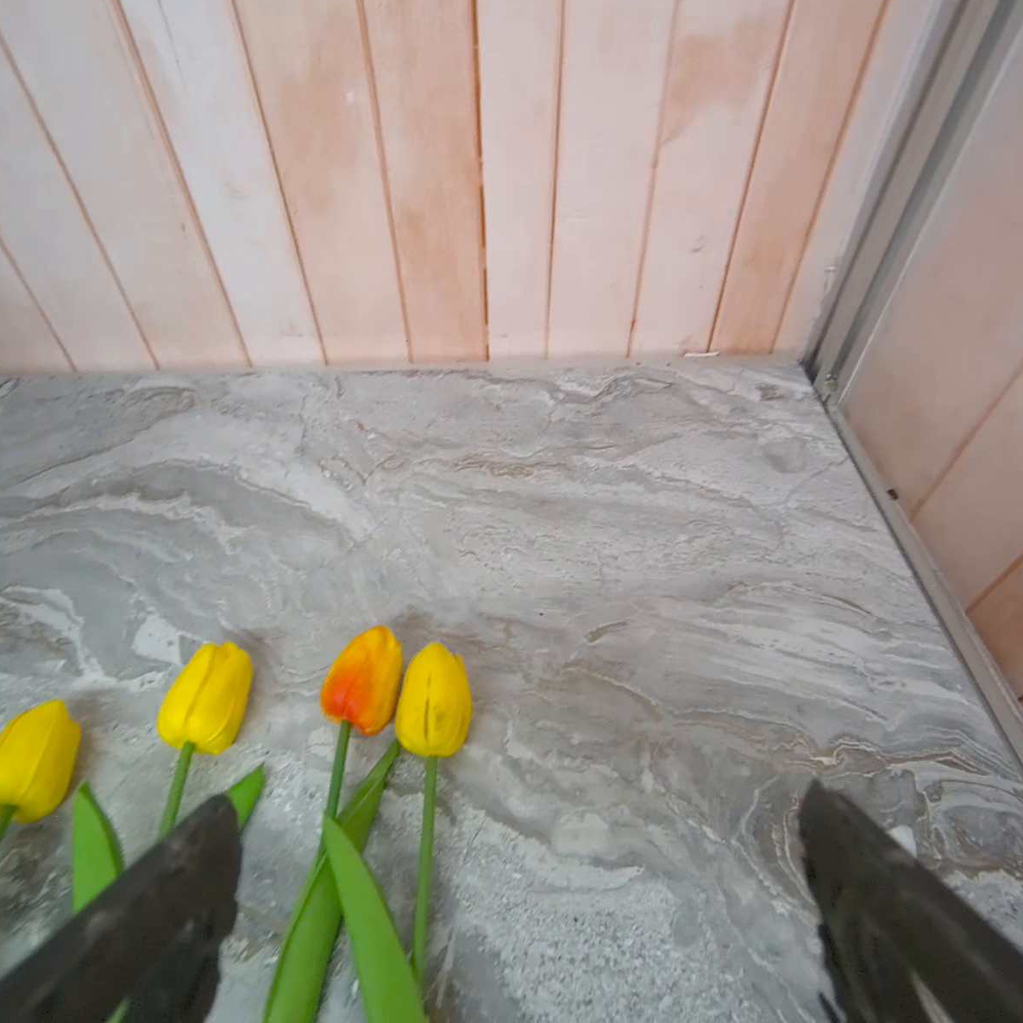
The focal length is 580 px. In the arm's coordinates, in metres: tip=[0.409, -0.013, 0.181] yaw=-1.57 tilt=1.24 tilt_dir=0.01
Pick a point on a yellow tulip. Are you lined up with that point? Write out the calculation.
Yellow tulip: at (432, 718)
Where the gripper would land if it went straight down: (537, 987)
Offset right in the image ≈ -0.045 m
Offset up in the image ≈ 0.081 m
Image right, in the arm's axes = (cos(yaw), sin(yaw)) = (cos(-1.57), sin(-1.57)) = (0.001, -1.000)
Image up, in the arm's axes = (-sin(yaw), cos(yaw)) = (1.000, 0.001)
Move = offset right × image right + offset up × image up = -0.045 × (0.001, -1.000) + 0.081 × (1.000, 0.001) = (0.081, 0.045) m
Target = tip + move = (0.409, -0.013) + (0.081, 0.045) = (0.490, 0.032) m
Distance to move = √(0.081² + 0.045²) = 0.093 m
Lined up (within 0.02 m)? 0.093 ≥ 0.02, so no
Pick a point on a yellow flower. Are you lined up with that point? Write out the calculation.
Yellow flower: at (23, 773)
Where the gripper would land if it went straight down: (537, 987)
Offset right in the image ≈ -0.213 m
Offset up in the image ≈ 0.060 m
Image right, in the arm's axes = (cos(yaw), sin(yaw)) = (cos(-1.57), sin(-1.57)) = (0.001, -1.000)
Image up, in the arm's axes = (-sin(yaw), cos(yaw)) = (1.000, 0.001)
Move = offset right × image right + offset up × image up = -0.213 × (0.001, -1.000) + 0.060 × (1.000, 0.001) = (0.060, 0.213) m
Target = tip + move = (0.409, -0.013) + (0.060, 0.213) = (0.469, 0.200) m
Distance to move = √(0.060² + 0.213²) = 0.221 m
Lined up (within 0.02 m)? 0.221 ≥ 0.02, so no
